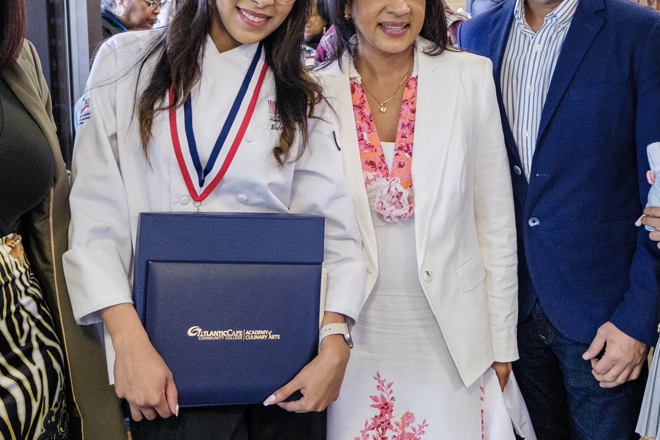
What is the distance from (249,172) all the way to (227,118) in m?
0.12

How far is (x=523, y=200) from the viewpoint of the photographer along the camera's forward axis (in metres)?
2.21

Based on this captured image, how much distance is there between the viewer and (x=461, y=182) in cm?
197

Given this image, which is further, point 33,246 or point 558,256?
point 558,256

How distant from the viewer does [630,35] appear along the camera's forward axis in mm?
2156

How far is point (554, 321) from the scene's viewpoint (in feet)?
7.11

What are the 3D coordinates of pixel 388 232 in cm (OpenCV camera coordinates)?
(13, 3, 198)

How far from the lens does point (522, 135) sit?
222 cm

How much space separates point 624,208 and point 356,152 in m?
0.70

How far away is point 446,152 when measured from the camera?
1971 mm

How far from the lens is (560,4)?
7.37 feet

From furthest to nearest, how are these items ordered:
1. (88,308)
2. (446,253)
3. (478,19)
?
(478,19) → (446,253) → (88,308)

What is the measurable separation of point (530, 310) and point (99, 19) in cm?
180

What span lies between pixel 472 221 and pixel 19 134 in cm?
102

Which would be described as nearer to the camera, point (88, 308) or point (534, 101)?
point (88, 308)

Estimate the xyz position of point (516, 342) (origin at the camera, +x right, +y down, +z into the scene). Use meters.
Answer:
(0.45, 0.29, 2.12)

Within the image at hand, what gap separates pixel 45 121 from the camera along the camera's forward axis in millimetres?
1768

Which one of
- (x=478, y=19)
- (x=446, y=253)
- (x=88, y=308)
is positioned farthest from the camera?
(x=478, y=19)

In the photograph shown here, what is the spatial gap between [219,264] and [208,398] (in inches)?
9.8

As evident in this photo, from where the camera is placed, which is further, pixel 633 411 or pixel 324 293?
pixel 633 411

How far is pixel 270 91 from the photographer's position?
5.96 feet

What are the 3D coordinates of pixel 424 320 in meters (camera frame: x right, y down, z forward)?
(0.21, 0.23, 1.99)

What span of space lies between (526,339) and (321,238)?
85 centimetres
